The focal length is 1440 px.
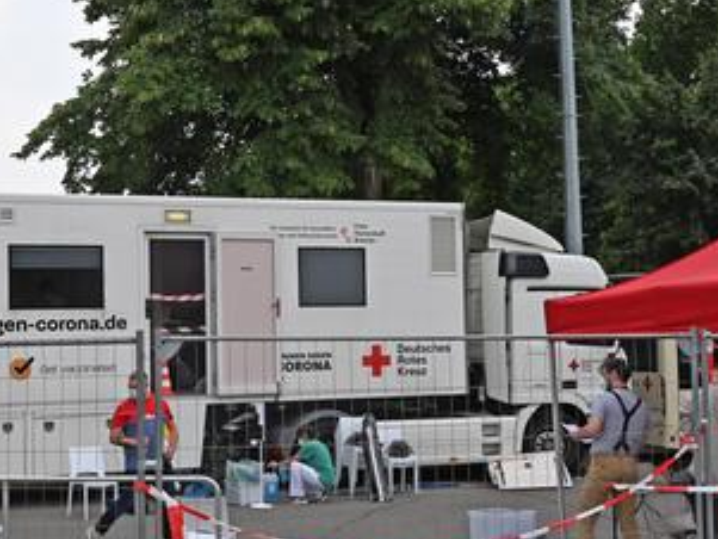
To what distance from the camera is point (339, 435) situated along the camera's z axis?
13824 mm

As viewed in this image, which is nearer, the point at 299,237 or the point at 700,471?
the point at 700,471

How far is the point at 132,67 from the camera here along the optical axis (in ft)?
69.1

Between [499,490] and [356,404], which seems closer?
[499,490]

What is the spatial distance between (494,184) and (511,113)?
8.31 feet

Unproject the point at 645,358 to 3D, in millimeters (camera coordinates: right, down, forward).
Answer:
(3177, 1002, 16699)

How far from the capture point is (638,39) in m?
38.2

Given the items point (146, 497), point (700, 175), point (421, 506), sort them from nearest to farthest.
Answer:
point (146, 497), point (421, 506), point (700, 175)

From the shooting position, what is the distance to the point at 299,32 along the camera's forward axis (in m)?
21.4

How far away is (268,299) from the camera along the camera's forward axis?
51.1ft

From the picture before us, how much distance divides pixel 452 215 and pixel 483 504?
19.9ft

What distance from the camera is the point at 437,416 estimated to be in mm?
15453

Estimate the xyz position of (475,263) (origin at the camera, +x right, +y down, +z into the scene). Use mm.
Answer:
(1378, -72, 17525)

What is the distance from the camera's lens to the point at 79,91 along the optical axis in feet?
78.6

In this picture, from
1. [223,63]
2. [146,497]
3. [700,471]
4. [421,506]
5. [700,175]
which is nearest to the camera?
[146,497]

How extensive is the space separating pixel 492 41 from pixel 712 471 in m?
16.6

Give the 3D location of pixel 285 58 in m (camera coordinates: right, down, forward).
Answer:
(-1.08, -3.10, 21.19)

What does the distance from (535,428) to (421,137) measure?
6.74 metres

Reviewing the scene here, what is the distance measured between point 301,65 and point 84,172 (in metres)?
5.29

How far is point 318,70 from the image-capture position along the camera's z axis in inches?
860

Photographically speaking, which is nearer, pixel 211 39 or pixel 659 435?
pixel 659 435

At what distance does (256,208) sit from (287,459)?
3112mm

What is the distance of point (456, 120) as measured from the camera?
25.6 meters
